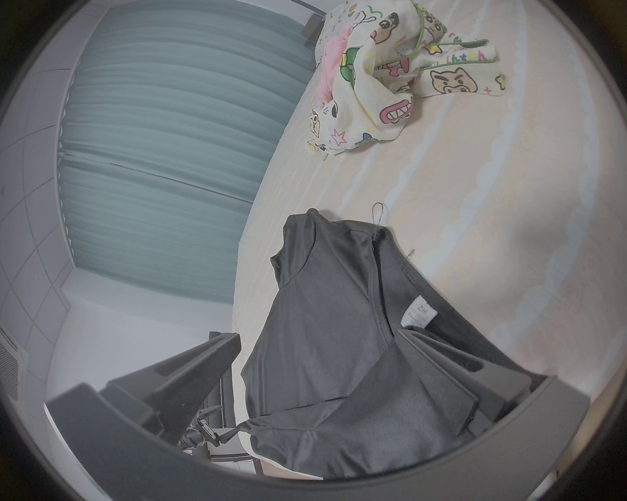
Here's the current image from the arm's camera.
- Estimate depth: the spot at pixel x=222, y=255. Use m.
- The spot at pixel x=222, y=255 sits about 1.86 m away.
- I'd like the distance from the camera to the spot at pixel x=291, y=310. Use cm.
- I'd estimate 29 cm.
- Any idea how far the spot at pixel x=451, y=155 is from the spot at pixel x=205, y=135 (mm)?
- It comes to 1650 mm.
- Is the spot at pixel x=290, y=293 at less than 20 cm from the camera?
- no
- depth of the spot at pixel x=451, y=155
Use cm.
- That's 11 cm.
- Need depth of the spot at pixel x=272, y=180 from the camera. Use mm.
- It's about 792 mm away.
